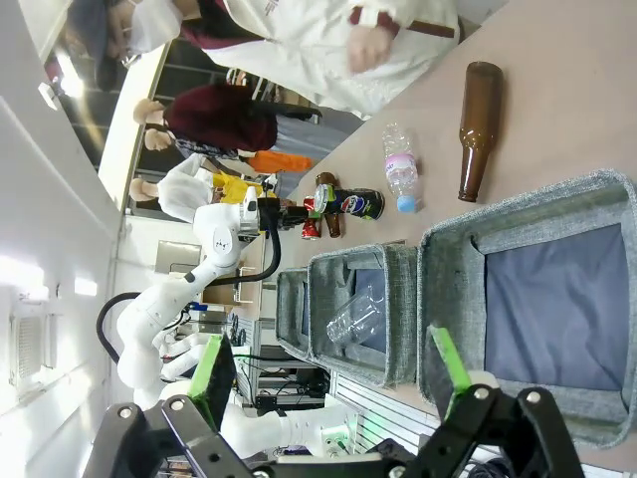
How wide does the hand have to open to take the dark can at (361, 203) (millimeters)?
Best guess: 47 mm.

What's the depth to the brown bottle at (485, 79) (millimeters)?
Approximately 408 mm.

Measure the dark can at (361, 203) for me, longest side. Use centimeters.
Around 13.9 cm, longest side.

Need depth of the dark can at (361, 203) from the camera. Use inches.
27.6 in from the camera.

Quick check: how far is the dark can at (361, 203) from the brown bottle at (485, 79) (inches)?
I get 13.8 in.

